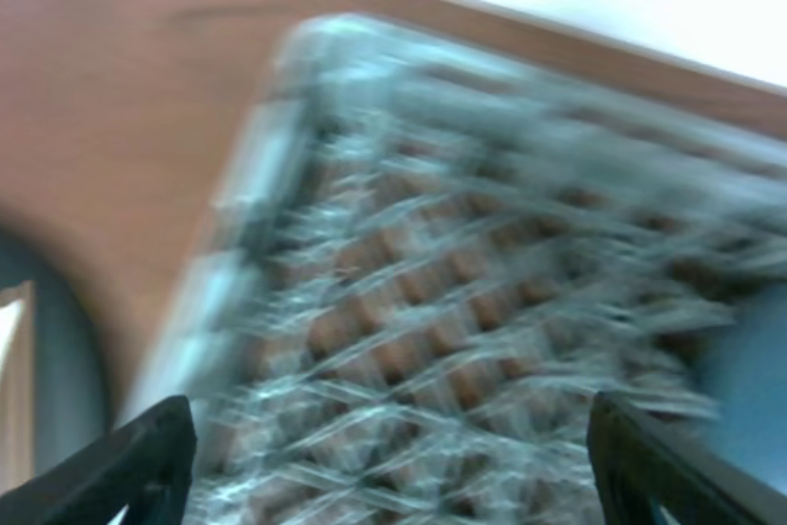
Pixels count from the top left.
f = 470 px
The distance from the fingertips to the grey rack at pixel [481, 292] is 25.9 cm.
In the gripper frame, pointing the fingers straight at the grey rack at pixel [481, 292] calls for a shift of 6.6 cm to the right and 9.3 cm down.
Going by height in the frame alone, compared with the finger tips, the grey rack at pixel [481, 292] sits higher.
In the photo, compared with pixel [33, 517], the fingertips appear higher.
